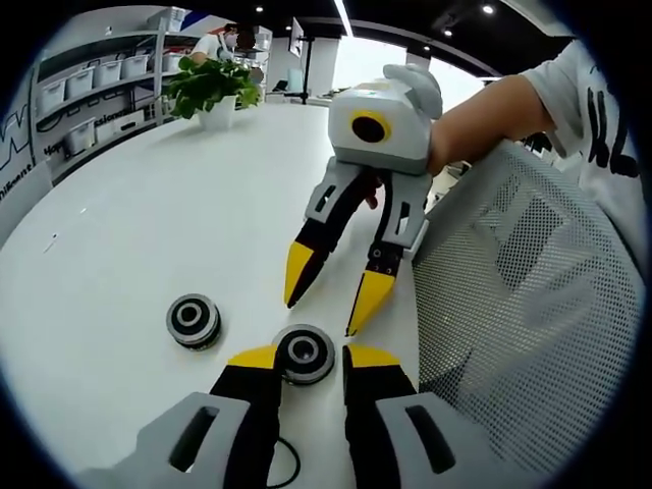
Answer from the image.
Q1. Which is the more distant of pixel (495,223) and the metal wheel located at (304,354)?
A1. pixel (495,223)

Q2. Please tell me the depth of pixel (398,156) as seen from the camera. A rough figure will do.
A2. 14 cm

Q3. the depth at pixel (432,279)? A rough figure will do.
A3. 22 cm

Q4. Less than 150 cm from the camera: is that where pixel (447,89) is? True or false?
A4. false

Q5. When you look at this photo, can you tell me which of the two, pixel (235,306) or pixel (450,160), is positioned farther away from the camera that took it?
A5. pixel (450,160)

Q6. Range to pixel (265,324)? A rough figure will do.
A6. 15 cm

